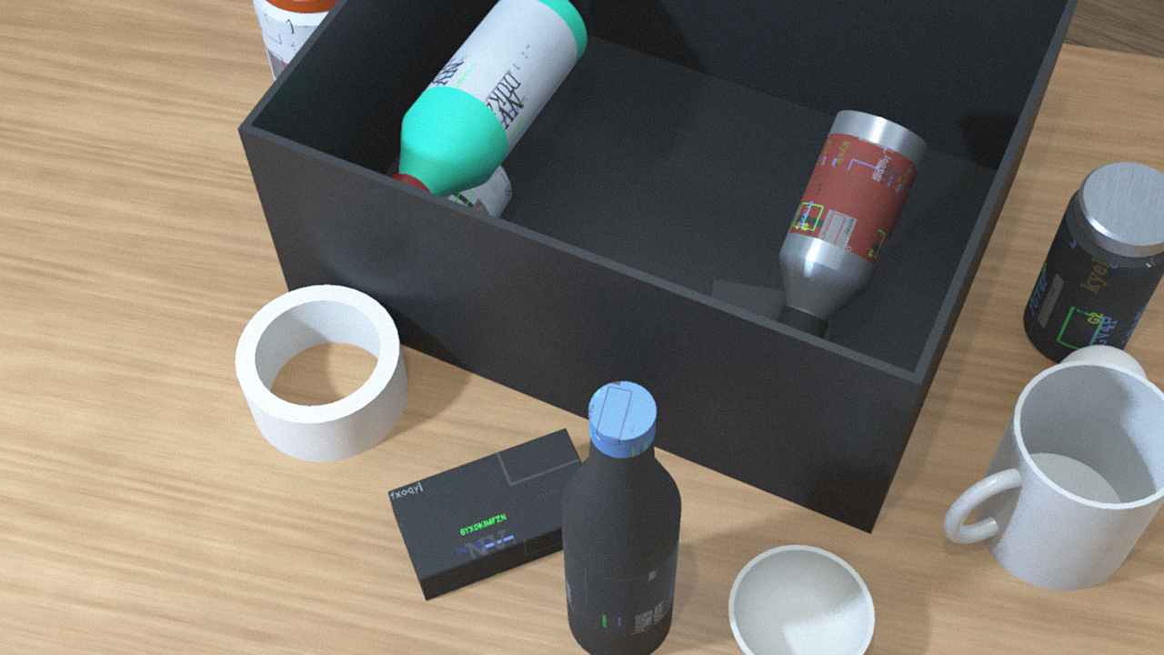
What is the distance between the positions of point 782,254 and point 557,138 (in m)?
0.22

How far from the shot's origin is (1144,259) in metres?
0.84

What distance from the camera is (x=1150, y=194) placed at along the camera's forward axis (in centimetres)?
84.9

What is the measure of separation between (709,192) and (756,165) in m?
0.04

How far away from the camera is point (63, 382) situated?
95.0 centimetres

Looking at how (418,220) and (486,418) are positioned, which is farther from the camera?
(486,418)

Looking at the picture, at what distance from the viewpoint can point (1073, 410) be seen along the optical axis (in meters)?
0.86

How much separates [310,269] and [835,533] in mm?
360

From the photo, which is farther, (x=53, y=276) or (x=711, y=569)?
(x=53, y=276)

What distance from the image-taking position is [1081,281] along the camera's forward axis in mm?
872

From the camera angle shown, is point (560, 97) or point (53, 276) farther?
point (560, 97)

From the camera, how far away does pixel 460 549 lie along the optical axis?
2.784ft

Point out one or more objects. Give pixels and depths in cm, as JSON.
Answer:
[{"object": "box", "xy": [486, 514], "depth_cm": 86.0}, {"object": "bottle", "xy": [620, 529], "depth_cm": 71.4}]

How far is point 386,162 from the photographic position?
103.0cm

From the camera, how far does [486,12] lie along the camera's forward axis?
3.604ft

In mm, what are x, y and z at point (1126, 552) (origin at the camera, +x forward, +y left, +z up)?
(840, -306, -126)

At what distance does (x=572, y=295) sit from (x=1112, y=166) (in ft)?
1.06

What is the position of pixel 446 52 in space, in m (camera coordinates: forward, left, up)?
(1.059, 0.096, 0.195)
